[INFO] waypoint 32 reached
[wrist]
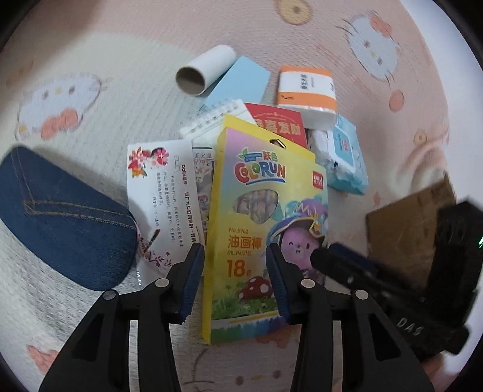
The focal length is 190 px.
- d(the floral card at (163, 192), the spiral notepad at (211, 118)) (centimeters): 8.0
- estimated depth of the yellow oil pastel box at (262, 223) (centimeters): 14.0
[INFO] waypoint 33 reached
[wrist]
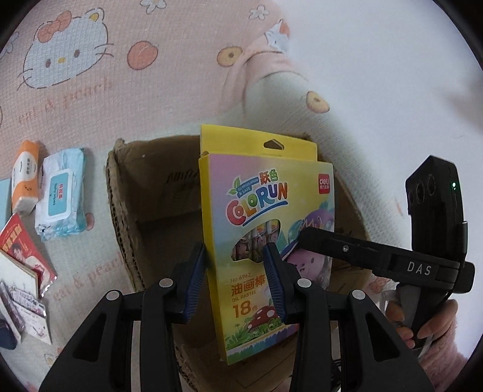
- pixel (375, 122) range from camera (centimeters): 28.6
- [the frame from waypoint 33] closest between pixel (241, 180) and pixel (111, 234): pixel (241, 180)
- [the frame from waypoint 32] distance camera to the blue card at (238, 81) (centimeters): 19.6
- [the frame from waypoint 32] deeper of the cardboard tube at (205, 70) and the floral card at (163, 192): cardboard tube
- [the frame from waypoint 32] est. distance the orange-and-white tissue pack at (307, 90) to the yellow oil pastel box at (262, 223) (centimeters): 21.7
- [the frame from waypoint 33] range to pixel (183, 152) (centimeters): 17.8
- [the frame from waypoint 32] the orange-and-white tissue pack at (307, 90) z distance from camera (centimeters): 22.6
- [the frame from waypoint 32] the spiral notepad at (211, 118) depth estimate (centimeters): 15.4
